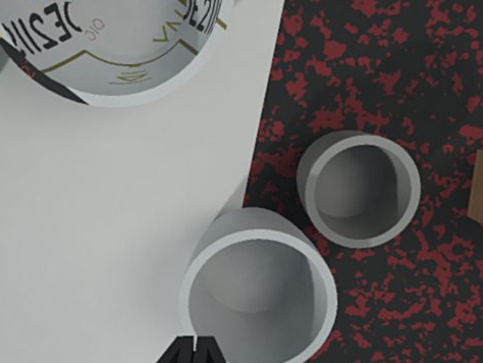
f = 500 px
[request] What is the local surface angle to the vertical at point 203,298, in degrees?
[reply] About 6°.
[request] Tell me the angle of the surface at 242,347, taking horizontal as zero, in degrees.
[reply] About 87°.
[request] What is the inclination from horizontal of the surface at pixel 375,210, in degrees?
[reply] About 85°.
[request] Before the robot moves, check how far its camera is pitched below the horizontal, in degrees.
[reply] About 78°.
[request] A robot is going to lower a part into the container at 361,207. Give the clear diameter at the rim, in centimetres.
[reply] About 4 cm.
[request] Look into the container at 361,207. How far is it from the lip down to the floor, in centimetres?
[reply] About 3 cm.
